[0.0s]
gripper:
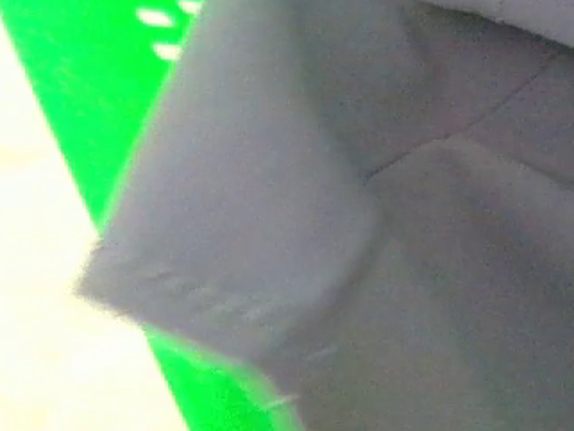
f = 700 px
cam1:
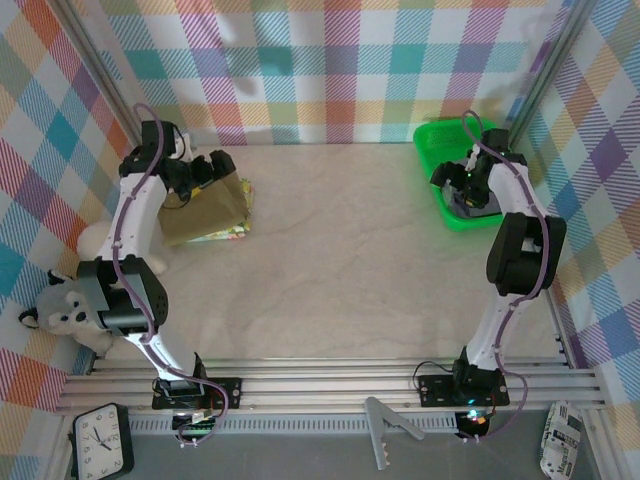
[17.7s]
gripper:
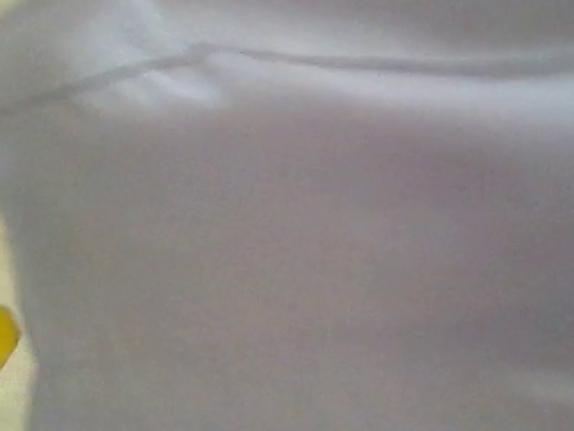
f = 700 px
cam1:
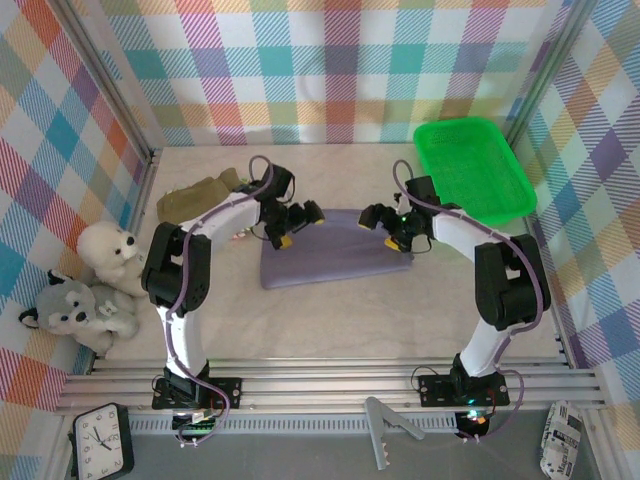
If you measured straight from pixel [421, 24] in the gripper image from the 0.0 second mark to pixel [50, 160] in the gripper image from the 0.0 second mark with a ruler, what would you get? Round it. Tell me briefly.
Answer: Around 17 centimeters.
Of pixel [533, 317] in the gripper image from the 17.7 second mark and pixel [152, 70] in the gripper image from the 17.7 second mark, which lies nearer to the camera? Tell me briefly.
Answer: The nearer one is pixel [533, 317] in the gripper image from the 17.7 second mark.
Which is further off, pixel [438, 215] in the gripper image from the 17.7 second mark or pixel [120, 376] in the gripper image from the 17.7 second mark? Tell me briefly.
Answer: My answer is pixel [120, 376] in the gripper image from the 17.7 second mark.
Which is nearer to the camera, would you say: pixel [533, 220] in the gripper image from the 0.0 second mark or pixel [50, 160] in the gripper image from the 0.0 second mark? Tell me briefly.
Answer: pixel [533, 220] in the gripper image from the 0.0 second mark
